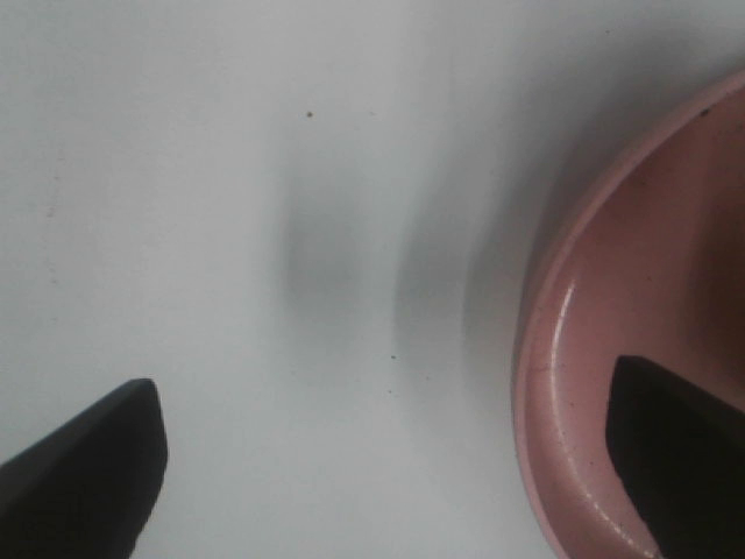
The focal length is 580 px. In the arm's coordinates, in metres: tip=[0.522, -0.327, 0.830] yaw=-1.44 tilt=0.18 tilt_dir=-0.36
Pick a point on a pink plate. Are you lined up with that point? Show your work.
Pink plate: at (605, 348)
Where the gripper would land: (351, 314)
Gap right in the image ~ 0.078 m
Gap up in the image ~ -0.008 m
Image right, in the arm's axes = (cos(yaw), sin(yaw)) = (cos(-1.44), sin(-1.44)) = (0.130, -0.991)
Image up, in the arm's axes = (-sin(yaw), cos(yaw)) = (0.991, 0.130)
Move = gap right * image right + gap up * image up = 0.078 * (0.130, -0.991) + (-0.008) * (0.991, 0.130) = (0.002, -0.078) m
Goal = tip + move = (0.522, -0.327) + (0.002, -0.078) = (0.524, -0.405) m
Distance to move = sqrt(0.002**2 + (-0.078)**2) = 0.078 m
Lined up (within 0.02 m)? 0.078 >= 0.02, so no
